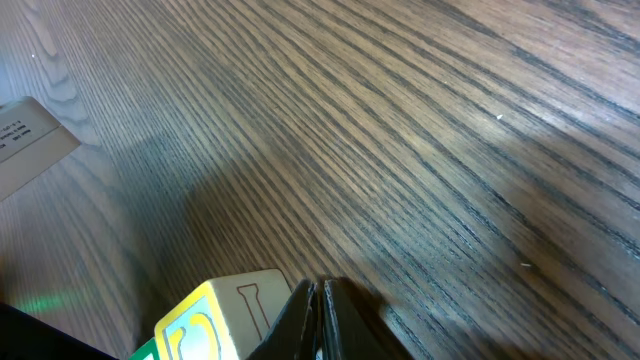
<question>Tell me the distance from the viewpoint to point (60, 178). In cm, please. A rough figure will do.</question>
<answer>23 cm</answer>
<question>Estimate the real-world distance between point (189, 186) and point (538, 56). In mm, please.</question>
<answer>135 mm</answer>
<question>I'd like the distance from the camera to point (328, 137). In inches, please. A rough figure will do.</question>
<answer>4 in</answer>
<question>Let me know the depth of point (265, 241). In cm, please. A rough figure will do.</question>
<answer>12 cm</answer>
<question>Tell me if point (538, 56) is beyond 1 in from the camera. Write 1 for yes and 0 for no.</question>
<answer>1</answer>
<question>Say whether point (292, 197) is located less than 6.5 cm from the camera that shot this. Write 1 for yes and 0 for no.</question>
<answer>0</answer>
